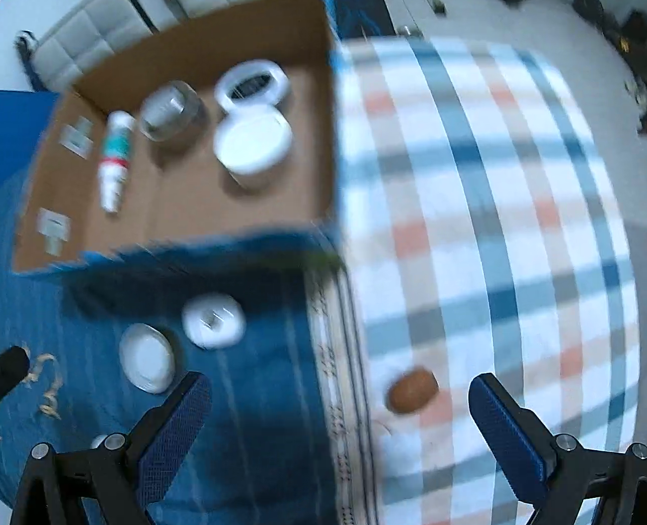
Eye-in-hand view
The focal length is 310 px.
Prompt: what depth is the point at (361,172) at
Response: It's 0.273 m away.

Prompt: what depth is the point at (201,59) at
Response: It's 0.279 m away.

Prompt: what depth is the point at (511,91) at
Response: It's 0.269 m away.

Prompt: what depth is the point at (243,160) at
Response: It's 0.240 m away.

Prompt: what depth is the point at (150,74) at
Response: It's 0.282 m away.

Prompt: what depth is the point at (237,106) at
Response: It's 0.267 m away.

